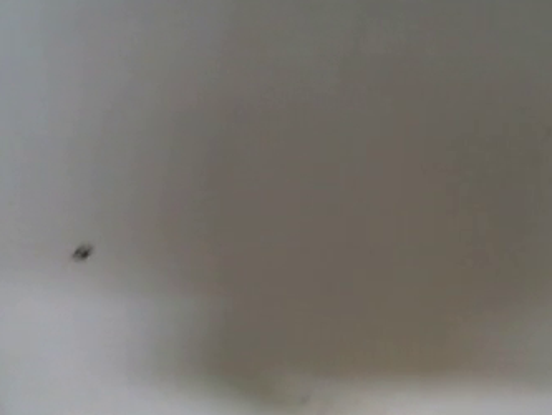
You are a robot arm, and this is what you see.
<question>Tell me how far into the scene point (x=368, y=98) sits, measured from the camera. A rough figure will do. Reply in plain English.</question>
<answer>Close to 106 mm.</answer>
<question>What's the depth to point (x=390, y=120)? A rough figure will do. Reply in plain English.</question>
<answer>Somewhere near 106 mm.</answer>
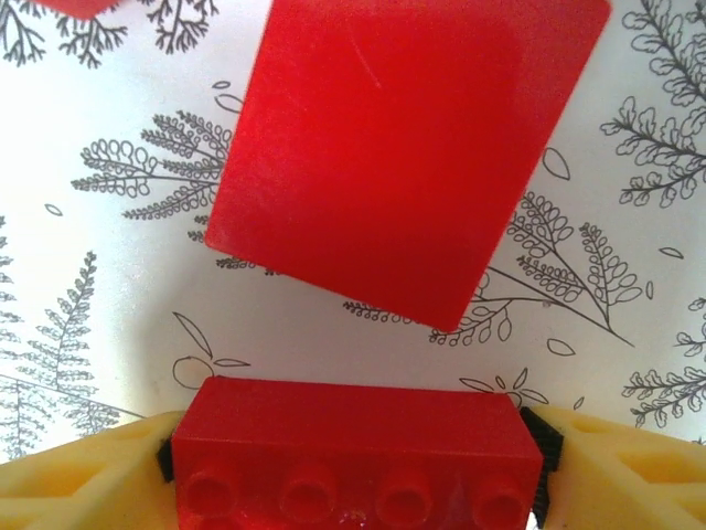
<question>Tell me how far into the scene point (x=500, y=468) sits, measured from the camera. A rough figure will do. Reply in plain English.</question>
<answer>Close to 73 mm.</answer>
<question>What's the depth to point (x=211, y=448)? A rough figure will do. Reply in plain English.</question>
<answer>Somewhere near 73 mm.</answer>
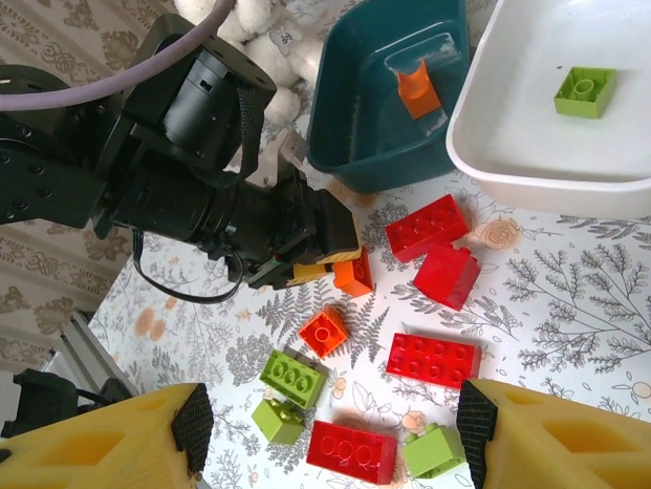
<question>Tell me how far into the scene point (x=613, y=121) sits, measured from the camera. A rough figure will do. Reply in plain English.</question>
<answer>Close to 310 mm.</answer>
<question>What's the depth to point (x=467, y=134)? A rough figure will do. Reply in plain English.</question>
<answer>Somewhere near 332 mm.</answer>
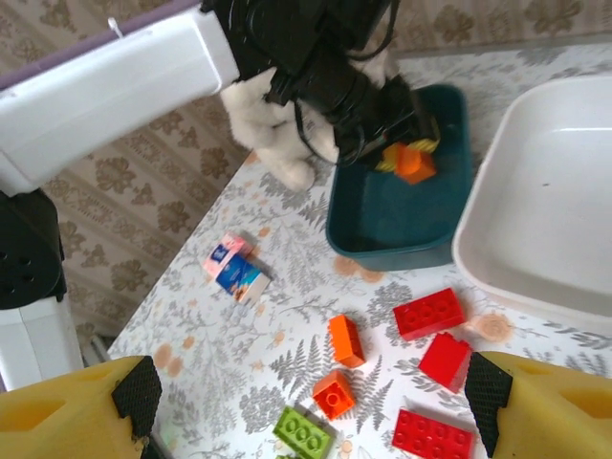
<question>Tell me how far into the scene point (x=412, y=18) sits, measured from the camera. A rough figure will do. Reply in plain English.</question>
<answer>Close to 628 mm.</answer>
<question>What's the depth to point (x=97, y=286)? A rough figure will do. Reply in plain English.</question>
<answer>Somewhere near 687 mm.</answer>
